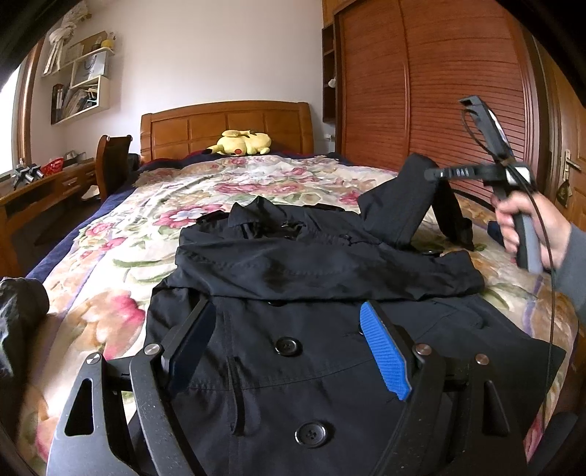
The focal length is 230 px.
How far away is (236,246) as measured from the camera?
1.183 feet

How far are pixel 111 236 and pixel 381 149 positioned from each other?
134.5 cm

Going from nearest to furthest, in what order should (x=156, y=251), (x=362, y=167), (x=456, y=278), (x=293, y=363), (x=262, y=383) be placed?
(x=262, y=383) < (x=293, y=363) < (x=456, y=278) < (x=156, y=251) < (x=362, y=167)

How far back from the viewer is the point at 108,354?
17.7 centimetres

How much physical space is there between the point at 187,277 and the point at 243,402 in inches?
7.32

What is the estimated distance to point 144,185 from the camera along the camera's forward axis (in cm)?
102.3

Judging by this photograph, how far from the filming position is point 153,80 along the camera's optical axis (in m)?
1.193

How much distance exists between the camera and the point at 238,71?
139.4 cm

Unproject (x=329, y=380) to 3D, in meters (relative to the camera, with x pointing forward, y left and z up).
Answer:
(0.168, -0.037, -0.115)

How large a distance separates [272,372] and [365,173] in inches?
35.97

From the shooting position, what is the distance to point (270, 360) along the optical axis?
7.48 inches

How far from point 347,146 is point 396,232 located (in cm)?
134.9

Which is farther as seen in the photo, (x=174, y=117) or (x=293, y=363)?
(x=174, y=117)

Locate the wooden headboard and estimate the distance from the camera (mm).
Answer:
(227, 125), 1502 mm

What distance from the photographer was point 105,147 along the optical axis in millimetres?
743

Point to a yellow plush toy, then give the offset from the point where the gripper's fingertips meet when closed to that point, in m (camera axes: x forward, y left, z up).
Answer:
(240,143), offset (1.269, 0.314, 0.731)

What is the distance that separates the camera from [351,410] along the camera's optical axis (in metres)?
0.137

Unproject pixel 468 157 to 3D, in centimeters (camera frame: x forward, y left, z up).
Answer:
(64.9, -74.4, 36.5)

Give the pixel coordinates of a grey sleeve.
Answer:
(572,271)

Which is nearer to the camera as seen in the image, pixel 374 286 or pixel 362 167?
pixel 374 286
